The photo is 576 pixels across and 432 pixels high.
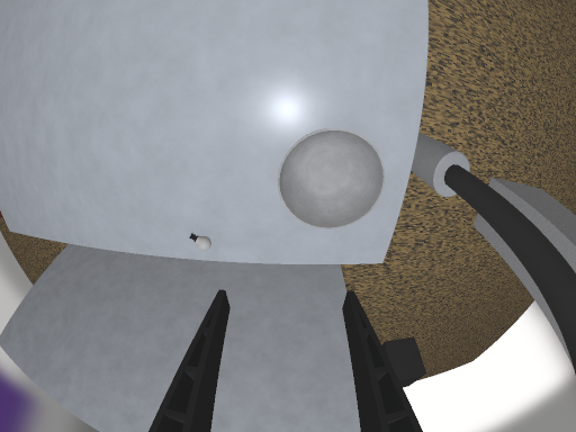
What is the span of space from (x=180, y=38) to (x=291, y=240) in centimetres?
39.6

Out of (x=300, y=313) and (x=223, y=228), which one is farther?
(x=300, y=313)

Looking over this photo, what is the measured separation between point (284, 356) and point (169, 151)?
58.2cm

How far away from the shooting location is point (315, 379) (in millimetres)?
490

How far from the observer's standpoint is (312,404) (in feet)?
1.402

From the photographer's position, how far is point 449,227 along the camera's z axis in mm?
1212

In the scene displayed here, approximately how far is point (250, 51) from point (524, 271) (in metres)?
1.508

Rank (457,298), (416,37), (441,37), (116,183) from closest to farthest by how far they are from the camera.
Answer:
(416,37) < (116,183) < (441,37) < (457,298)

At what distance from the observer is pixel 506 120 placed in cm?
80.8

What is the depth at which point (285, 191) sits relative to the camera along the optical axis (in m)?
0.324

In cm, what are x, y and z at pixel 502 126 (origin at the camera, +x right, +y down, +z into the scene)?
(128.2, -53.5, 83.2)

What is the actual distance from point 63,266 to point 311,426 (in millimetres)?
1290

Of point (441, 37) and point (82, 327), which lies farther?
point (441, 37)

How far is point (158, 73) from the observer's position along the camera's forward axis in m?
0.258

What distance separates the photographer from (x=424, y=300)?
63.81 inches

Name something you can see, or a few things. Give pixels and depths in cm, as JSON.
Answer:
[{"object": "bowl", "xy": [331, 178], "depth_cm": 35.0}, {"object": "bulb", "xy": [201, 242], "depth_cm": 39.6}]

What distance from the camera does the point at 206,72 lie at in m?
0.265

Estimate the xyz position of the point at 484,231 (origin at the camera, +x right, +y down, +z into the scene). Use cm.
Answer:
(128.6, 10.0, 107.9)
